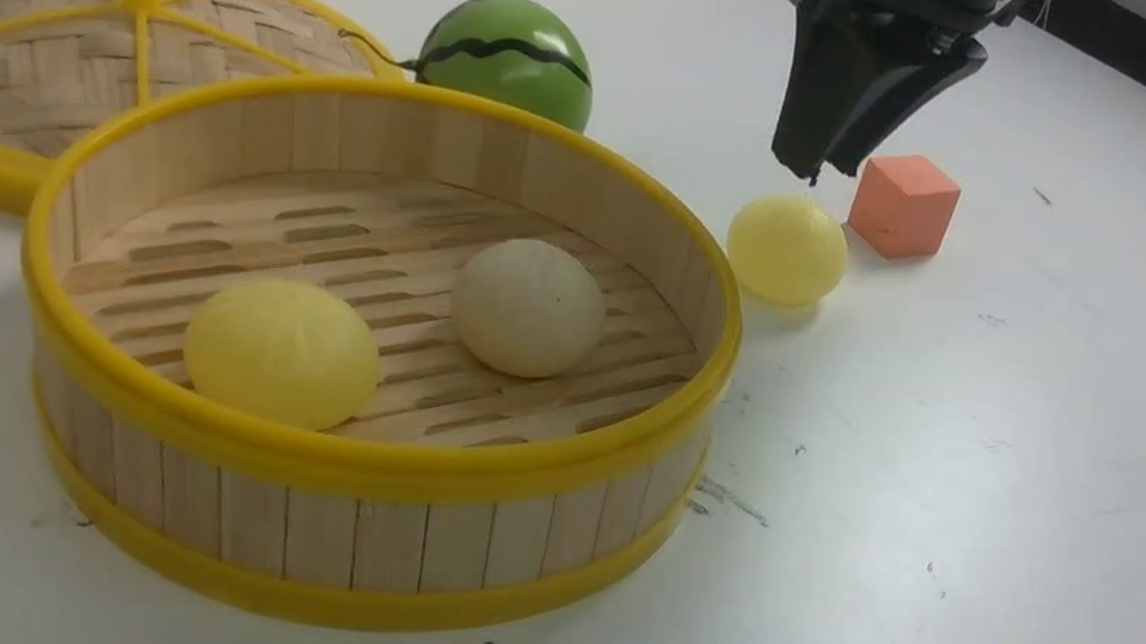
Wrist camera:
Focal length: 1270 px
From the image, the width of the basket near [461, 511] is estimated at 7.9 in.
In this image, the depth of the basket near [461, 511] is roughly 13.6 in.
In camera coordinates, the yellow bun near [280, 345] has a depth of 14.2 in.
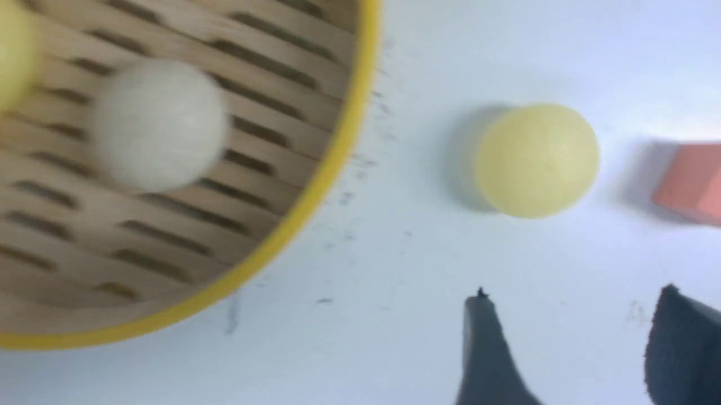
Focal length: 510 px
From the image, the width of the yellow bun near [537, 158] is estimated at 2.1 in.
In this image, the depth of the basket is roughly 9.1 in.
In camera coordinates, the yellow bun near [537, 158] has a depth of 9.0 in.
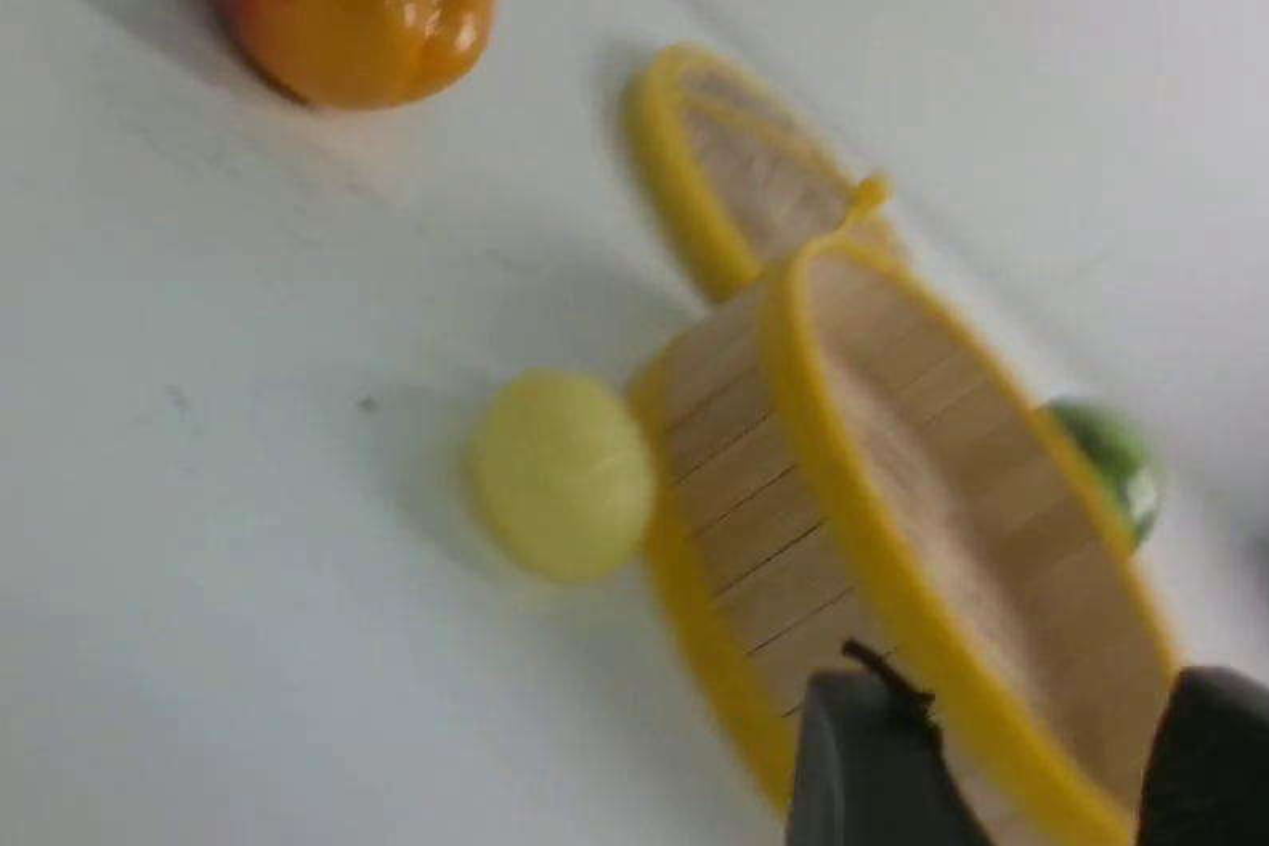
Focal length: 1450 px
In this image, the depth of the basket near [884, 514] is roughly 14.6 in.
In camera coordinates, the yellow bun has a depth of 13.5 in.
